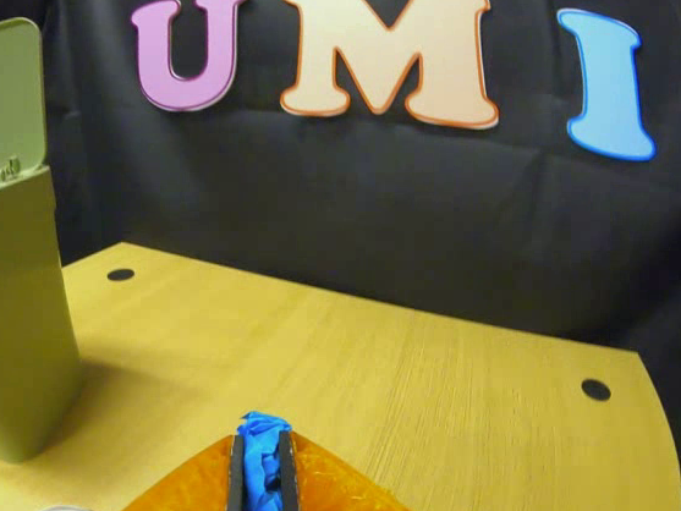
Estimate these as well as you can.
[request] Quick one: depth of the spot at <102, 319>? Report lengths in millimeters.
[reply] roughly 519mm
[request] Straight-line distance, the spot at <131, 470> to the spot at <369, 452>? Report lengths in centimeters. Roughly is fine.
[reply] roughly 23cm
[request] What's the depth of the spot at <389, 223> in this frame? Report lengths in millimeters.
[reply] roughly 675mm
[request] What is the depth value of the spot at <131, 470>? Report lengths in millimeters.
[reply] roughly 280mm
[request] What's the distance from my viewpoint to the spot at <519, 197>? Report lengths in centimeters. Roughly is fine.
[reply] roughly 59cm
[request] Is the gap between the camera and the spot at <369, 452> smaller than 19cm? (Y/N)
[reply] N
